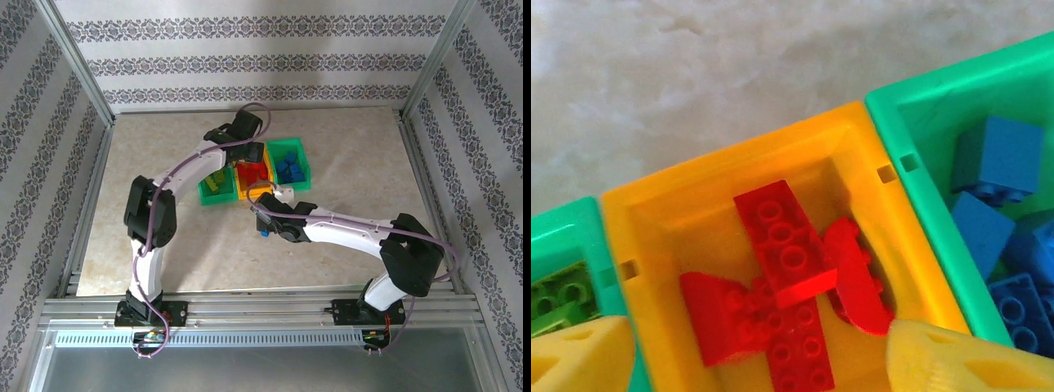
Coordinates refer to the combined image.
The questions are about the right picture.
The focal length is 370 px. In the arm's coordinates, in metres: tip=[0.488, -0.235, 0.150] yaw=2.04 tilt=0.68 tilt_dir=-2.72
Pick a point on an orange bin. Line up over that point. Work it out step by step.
Orange bin: at (745, 149)
Where the gripper would land: (751, 310)
Offset right in the image ≈ -0.005 m
Offset up in the image ≈ 0.068 m
Image right, in the arm's axes = (cos(yaw), sin(yaw)) = (cos(2.04), sin(2.04)) = (-0.452, 0.892)
Image up, in the arm's axes = (-sin(yaw), cos(yaw)) = (-0.892, -0.452)
Move = offset right × image right + offset up × image up = -0.005 × (-0.452, 0.892) + 0.068 × (-0.892, -0.452) = (-0.058, -0.035) m
New position = tip + move = (0.488, -0.235) + (-0.058, -0.035) = (0.430, -0.270) m
Distance to move = √((-0.058)² + (-0.035)²) = 0.068 m
Lined up to begin with (within 0.02 m)? 0.068 ≥ 0.02, so no
